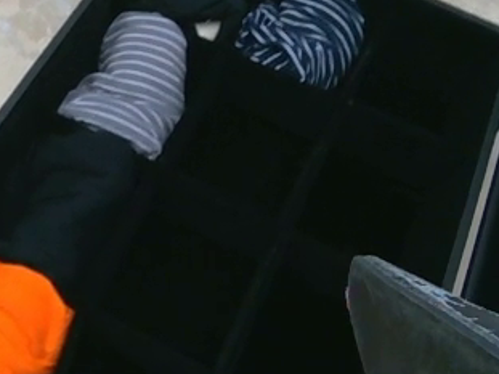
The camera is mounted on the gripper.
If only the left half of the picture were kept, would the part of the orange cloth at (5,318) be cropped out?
no
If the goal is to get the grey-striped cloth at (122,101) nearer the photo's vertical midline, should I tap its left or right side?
left
